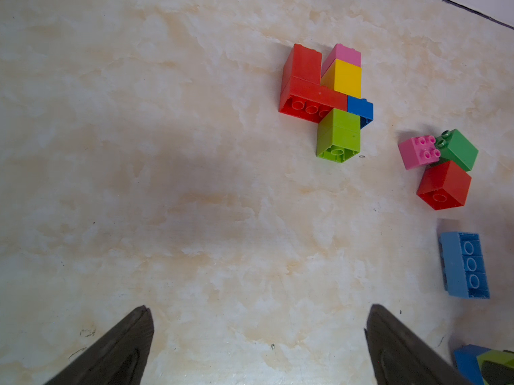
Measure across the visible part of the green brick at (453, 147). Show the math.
Real size ≈ 5.1 cm
Edges: (435, 142), (477, 155)
Apparent size = √((477 − 435)² + (155 − 142)²) = 44 px
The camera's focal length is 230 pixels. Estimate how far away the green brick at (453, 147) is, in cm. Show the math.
Depth = focal length × real size / apparent size = 230 × 5.1 / 44 = 26.7 cm
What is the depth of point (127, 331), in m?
0.079
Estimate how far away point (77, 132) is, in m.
0.190
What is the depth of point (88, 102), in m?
0.197
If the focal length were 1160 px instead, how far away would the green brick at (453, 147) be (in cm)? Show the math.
Depth = focal length × real size / apparent size = 1160 × 5.1 / 44 = 134.5 cm
